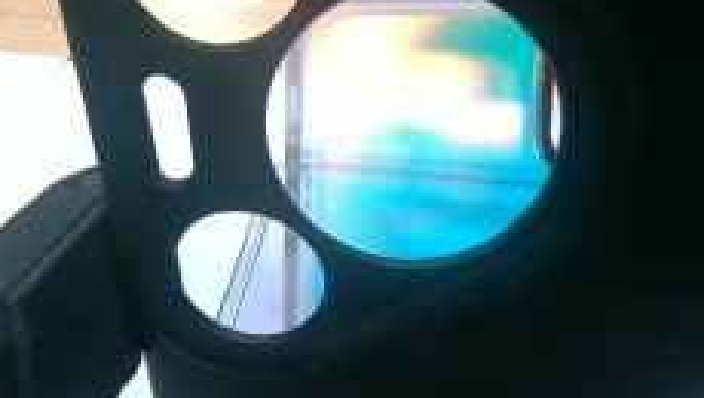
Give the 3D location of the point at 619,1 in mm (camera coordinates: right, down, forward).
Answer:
(26, -19, 64)

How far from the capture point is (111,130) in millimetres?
75

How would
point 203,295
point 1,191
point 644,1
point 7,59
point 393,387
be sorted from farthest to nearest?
1. point 7,59
2. point 1,191
3. point 203,295
4. point 393,387
5. point 644,1

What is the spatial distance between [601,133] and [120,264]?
0.196 feet

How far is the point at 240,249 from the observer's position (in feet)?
0.747

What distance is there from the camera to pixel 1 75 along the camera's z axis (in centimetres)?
30.3

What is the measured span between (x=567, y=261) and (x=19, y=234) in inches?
2.48

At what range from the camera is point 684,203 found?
0.073m

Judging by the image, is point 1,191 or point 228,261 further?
point 1,191

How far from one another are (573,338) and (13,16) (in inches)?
14.62

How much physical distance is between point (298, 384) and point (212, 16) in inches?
11.31

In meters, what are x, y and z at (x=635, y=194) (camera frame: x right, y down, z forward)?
(0.031, -0.001, 0.073)

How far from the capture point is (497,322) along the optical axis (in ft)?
0.263

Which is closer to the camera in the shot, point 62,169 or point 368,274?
point 368,274

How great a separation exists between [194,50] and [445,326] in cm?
4.3

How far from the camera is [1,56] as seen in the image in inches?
12.24

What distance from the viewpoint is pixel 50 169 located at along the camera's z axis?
264 millimetres

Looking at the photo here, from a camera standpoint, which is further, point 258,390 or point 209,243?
point 209,243

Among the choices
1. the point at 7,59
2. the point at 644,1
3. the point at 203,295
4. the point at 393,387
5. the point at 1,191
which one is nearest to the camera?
the point at 644,1

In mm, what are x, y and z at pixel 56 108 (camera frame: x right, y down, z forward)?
(-124, -38, 284)

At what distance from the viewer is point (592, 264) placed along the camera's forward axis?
0.076m

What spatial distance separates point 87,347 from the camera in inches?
3.10
